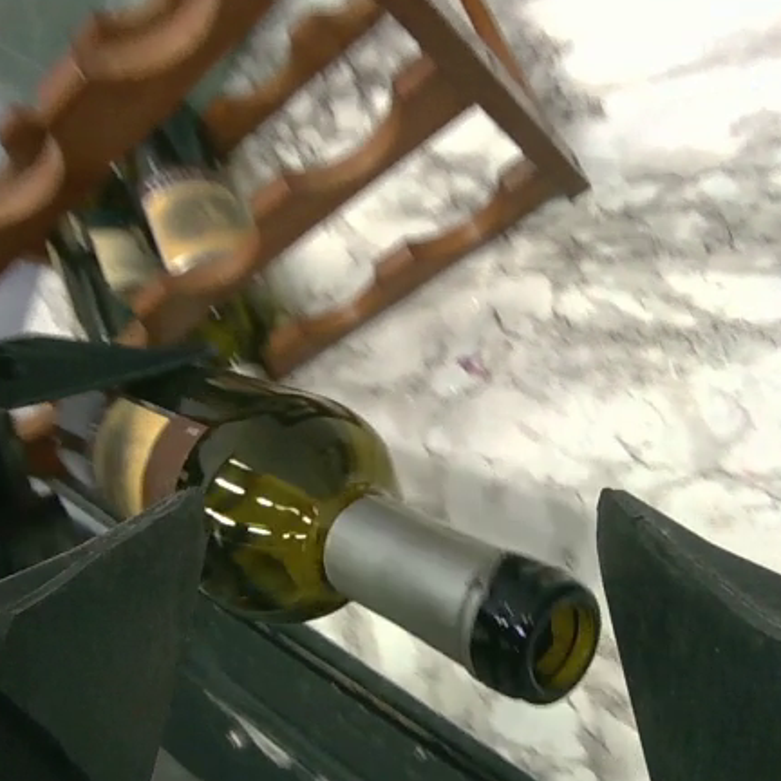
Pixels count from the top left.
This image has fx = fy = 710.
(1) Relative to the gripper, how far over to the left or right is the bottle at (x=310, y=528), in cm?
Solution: left: 2.6
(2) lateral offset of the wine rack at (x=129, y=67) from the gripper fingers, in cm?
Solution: left: 10.0
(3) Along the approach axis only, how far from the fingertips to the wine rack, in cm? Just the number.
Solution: 17.6
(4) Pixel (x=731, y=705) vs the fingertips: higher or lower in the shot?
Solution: lower
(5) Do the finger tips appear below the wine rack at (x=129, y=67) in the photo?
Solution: yes
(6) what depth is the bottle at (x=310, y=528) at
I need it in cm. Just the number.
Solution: 19.6
